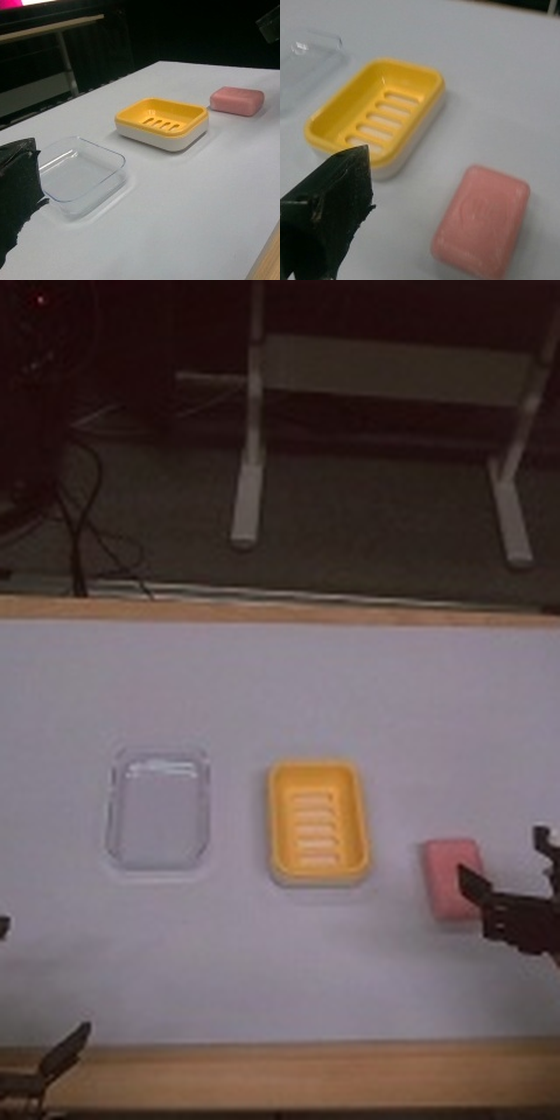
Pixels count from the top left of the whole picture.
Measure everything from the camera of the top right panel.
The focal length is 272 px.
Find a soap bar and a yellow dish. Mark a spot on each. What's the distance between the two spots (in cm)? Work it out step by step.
Soap bar: pixel (482, 220), depth ≈ 18.6 cm
Yellow dish: pixel (376, 112), depth ≈ 28.3 cm
Gap across the image ≈ 13.2 cm
Depth gap = 28.3 − 18.6 = 9.7 cm
Distance = √(gap across the image² + depth gap²) = √(13.2² + 9.7²) = 16.4 cm
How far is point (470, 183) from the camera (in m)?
0.204
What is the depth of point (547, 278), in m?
0.190
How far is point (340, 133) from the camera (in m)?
0.264
